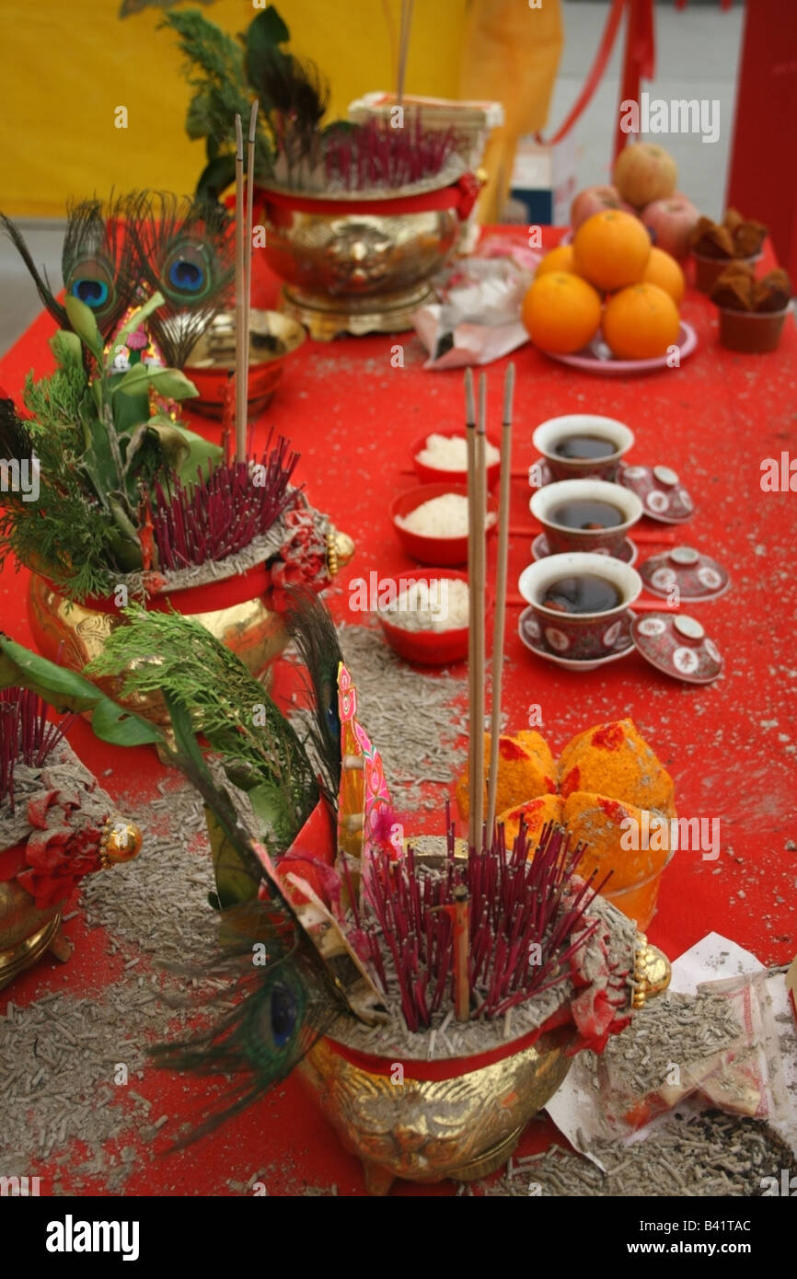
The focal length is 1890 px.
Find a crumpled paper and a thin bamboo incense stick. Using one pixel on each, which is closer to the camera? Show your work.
Crumpled paper: pixel (478, 308), depth ≈ 195.0 cm
Thin bamboo incense stick: pixel (479, 607), depth ≈ 101.6 cm
Compare the depths: 101.6 < 195.0
Answer: thin bamboo incense stick
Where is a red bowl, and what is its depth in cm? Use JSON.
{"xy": [427, 639], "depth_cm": 144.2}
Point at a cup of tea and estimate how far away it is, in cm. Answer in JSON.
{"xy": [580, 601], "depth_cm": 144.7}
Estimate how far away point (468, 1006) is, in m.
1.050
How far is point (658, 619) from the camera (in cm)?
146.7
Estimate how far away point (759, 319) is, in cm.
191.0
